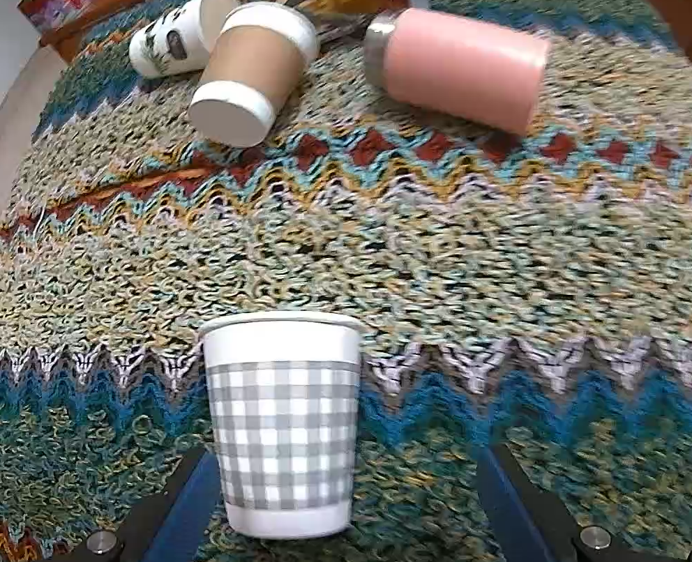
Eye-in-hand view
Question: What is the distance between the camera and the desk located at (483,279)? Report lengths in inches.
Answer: about 8.5 inches

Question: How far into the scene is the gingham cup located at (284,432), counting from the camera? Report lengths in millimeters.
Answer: about 148 millimeters

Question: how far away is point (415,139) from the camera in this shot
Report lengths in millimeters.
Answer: about 254 millimeters

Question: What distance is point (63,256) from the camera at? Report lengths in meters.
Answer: about 0.288 meters

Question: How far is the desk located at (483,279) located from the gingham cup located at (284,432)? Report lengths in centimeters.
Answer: about 12.9 centimeters

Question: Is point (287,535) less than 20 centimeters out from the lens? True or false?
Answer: true

